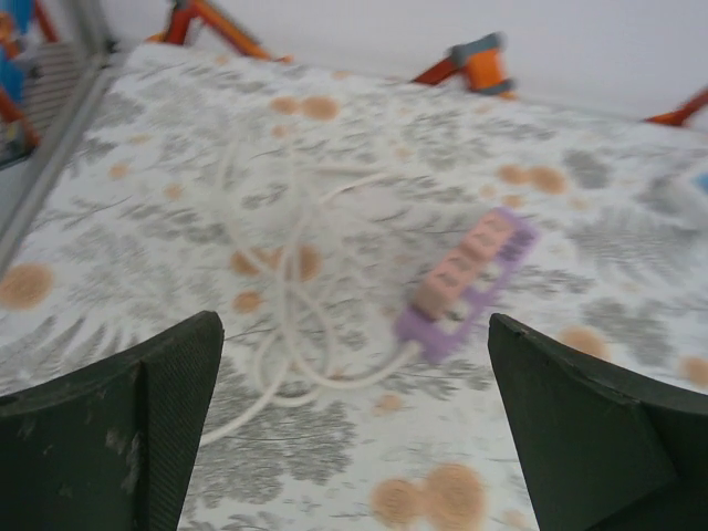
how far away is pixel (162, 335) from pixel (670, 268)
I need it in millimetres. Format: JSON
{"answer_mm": 492}
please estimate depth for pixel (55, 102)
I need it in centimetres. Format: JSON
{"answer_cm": 48.3}
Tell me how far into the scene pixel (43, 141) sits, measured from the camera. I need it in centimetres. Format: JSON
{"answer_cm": 45.0}
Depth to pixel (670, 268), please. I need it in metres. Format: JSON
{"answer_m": 0.434}
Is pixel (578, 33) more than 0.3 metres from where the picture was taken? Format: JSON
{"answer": true}
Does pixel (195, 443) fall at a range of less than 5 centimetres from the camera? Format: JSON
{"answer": false}
